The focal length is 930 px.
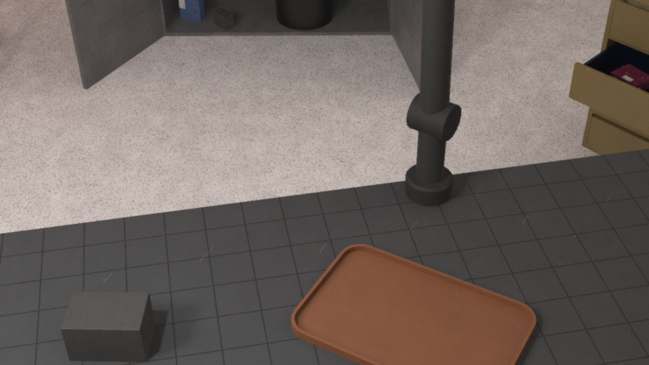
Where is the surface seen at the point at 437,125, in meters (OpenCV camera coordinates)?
(0.162, -0.081, 1.336)

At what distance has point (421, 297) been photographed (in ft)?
4.198

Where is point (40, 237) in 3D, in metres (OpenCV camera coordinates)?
(-0.423, 0.082, 1.387)

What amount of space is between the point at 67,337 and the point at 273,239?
34.0 cm

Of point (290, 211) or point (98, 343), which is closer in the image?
point (98, 343)

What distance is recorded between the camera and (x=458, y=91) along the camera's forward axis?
2848 mm

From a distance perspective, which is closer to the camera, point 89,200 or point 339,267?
point 339,267

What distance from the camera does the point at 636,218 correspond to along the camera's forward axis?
1406 mm

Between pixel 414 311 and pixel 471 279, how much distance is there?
0.107 metres

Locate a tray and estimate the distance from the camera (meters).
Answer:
(408, 314), 1.255 meters

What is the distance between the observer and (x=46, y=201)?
246.5 centimetres

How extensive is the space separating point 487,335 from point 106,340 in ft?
1.611

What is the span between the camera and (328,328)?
1.237 m

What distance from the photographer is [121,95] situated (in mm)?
2851

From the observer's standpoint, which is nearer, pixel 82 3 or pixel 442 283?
pixel 442 283

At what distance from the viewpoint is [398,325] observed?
124.0 centimetres

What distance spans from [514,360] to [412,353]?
12.9 centimetres

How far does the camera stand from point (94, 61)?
9.399ft
